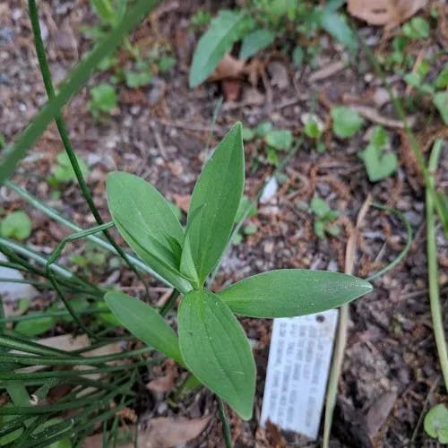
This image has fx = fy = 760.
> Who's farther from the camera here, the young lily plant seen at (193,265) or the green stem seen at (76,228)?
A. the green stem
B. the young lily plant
A.
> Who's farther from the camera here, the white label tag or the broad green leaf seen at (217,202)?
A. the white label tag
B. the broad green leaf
A.
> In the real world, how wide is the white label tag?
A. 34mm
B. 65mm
A.
